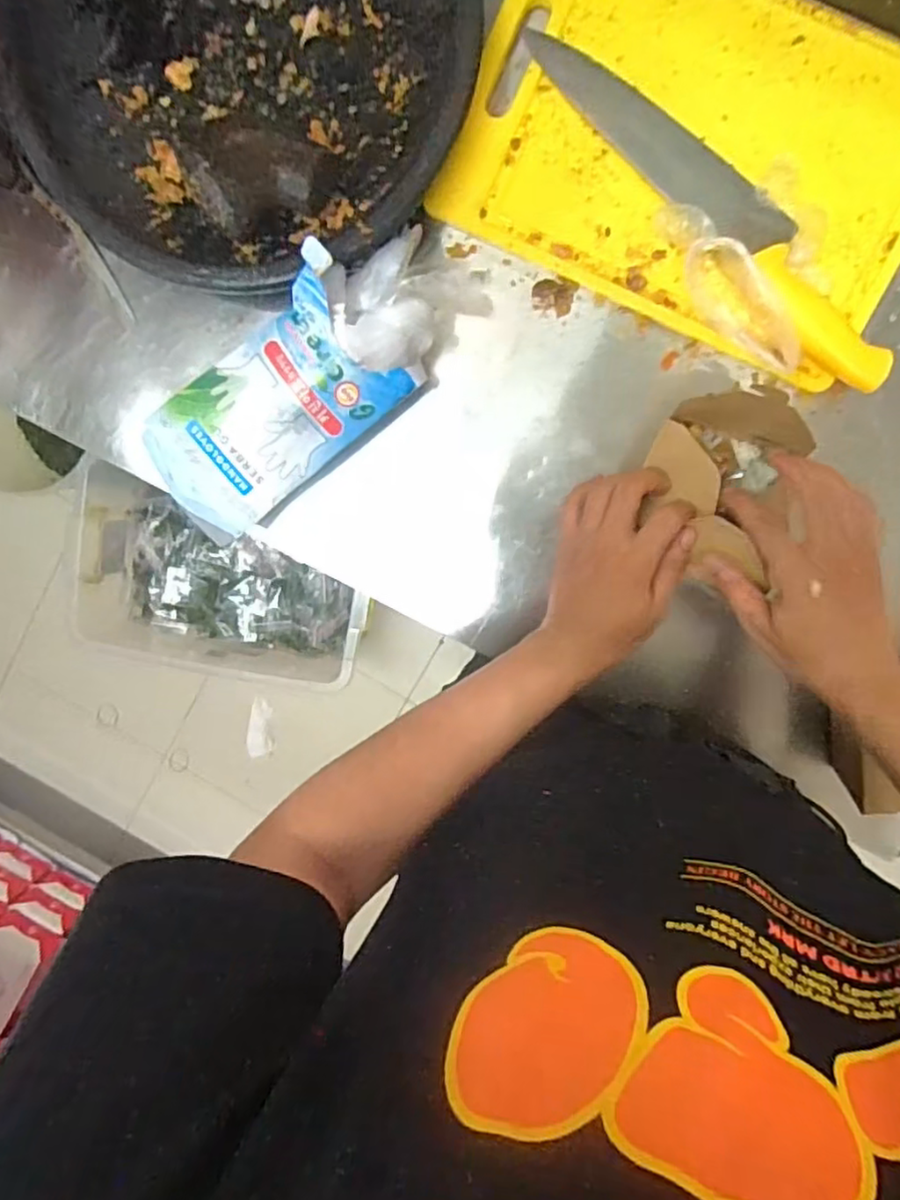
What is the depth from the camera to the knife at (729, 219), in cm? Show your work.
Opposite edges: (535, 29), (877, 390)
Actual size across the view ≈ 36.0 cm
Apparent size = sqrt((877 - 535)^2 + (390 - 29)^2) = 497 px
Focal length ≈ 650 px
Depth = focal length * actual size / apparent size = 650 * 36.0 / 497 = 47.1 cm
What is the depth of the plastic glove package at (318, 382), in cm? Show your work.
Opposite edges: (421, 229), (178, 505)
Actual size across the view ≈ 28.5 cm
Apparent size = sqrt((421 - 178)^2 + (505 - 229)^2) = 368 px
Depth = focal length * actual size / apparent size = 650 * 28.5 / 368 = 50.3 cm
